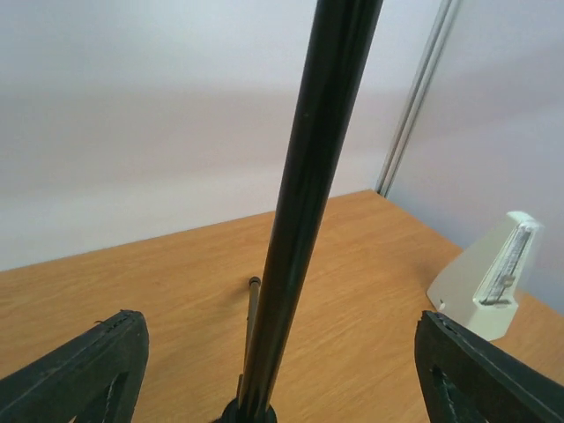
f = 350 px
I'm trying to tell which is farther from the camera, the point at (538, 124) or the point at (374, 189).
The point at (374, 189), by depth.
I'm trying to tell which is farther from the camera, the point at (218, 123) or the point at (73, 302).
The point at (218, 123), by depth.
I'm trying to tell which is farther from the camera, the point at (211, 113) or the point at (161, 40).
The point at (211, 113), by depth.
